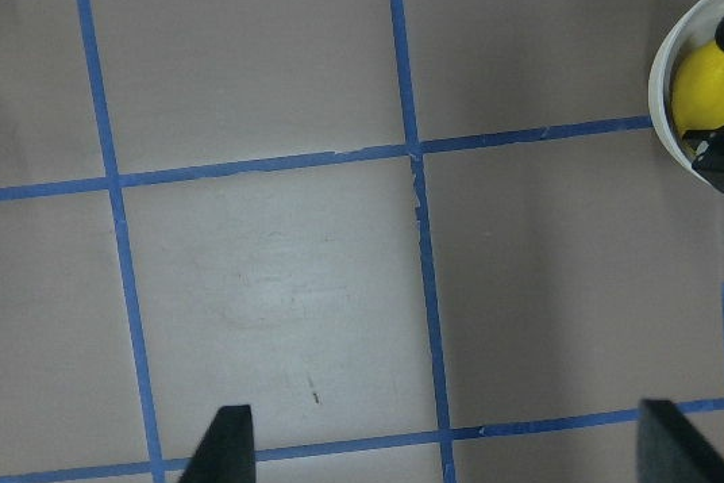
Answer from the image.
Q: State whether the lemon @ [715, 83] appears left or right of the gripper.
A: right
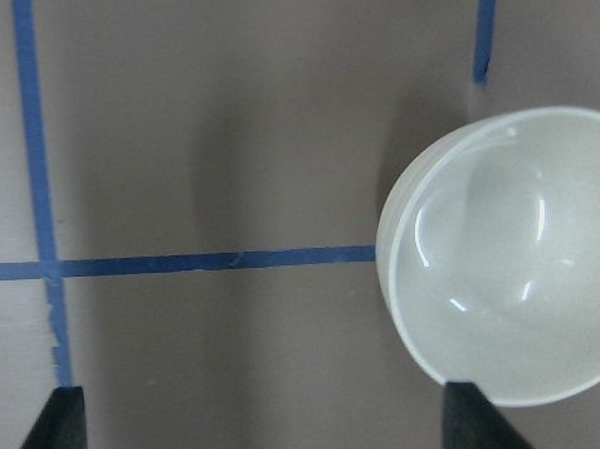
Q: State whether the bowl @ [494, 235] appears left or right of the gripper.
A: right
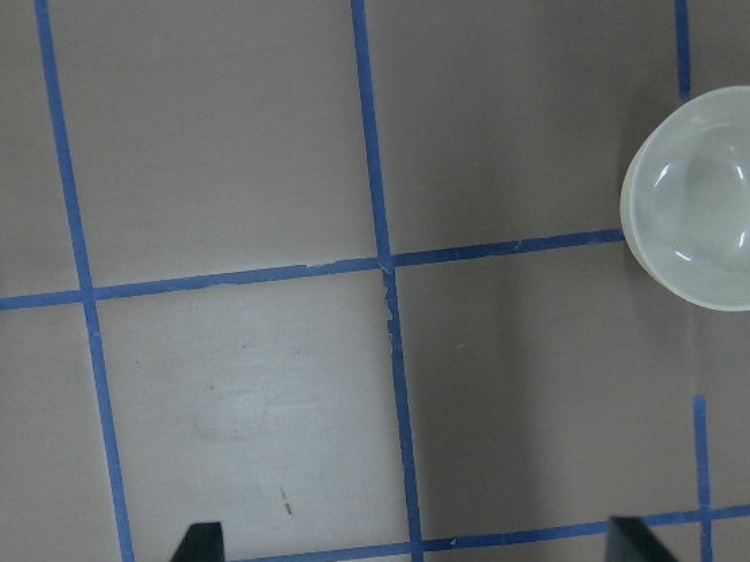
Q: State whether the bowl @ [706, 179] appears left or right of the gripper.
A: right
